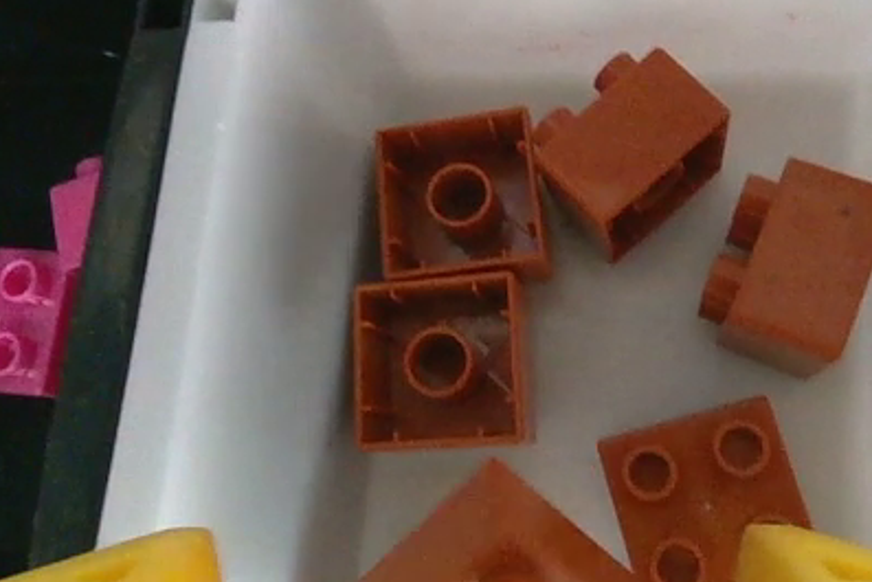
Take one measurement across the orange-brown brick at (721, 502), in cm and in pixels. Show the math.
Actual size ≈ 3.0 cm
Endpoints: (624, 535), (793, 479)
Size in the image = √((793 - 624)² + (535 - 479)²) = 178 px
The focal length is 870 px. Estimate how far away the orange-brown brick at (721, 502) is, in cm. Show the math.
Distance = focal length · actual size / size in the image = 870 · 3.0 / 178 = 14.7 cm
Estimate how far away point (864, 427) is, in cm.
16.6
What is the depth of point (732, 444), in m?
0.148
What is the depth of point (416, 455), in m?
0.181
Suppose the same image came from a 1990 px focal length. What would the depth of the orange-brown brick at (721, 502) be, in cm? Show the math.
Distance = focal length · actual size / size in the image = 1990 · 3.0 / 178 = 33.5 cm
